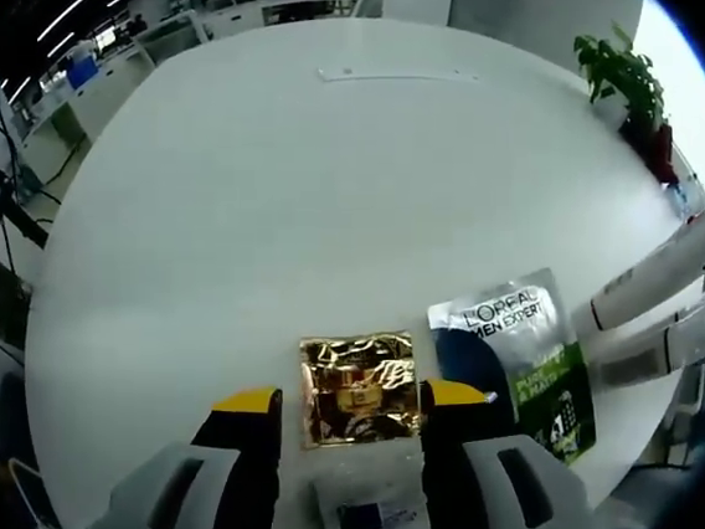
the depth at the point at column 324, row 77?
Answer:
11.8in
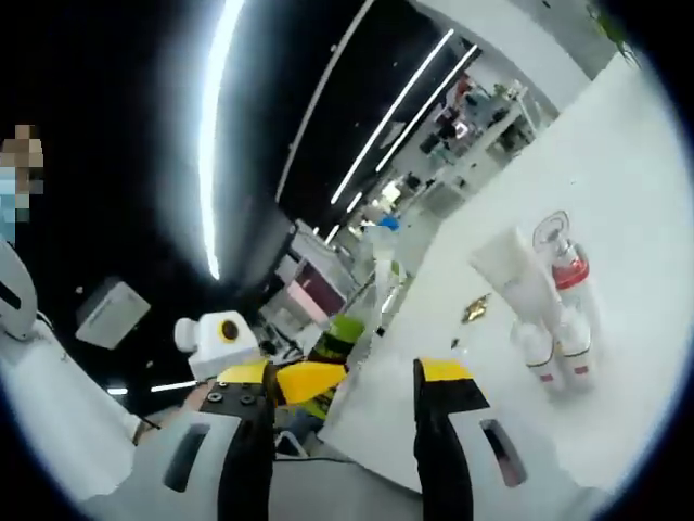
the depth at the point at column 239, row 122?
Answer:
81.4in
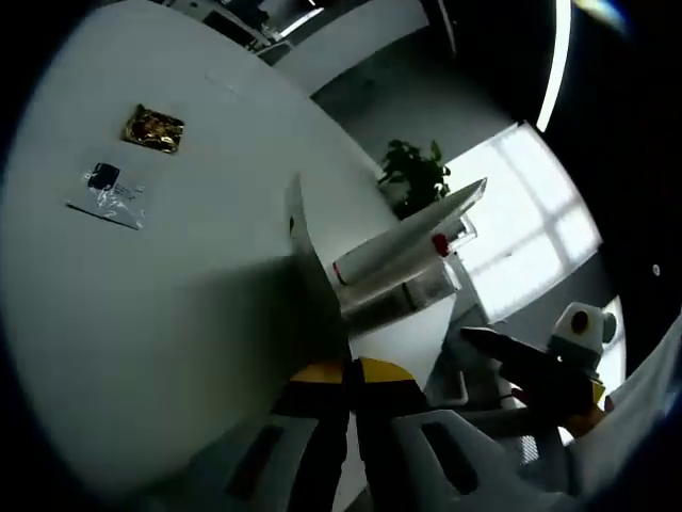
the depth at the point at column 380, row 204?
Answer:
30.8in
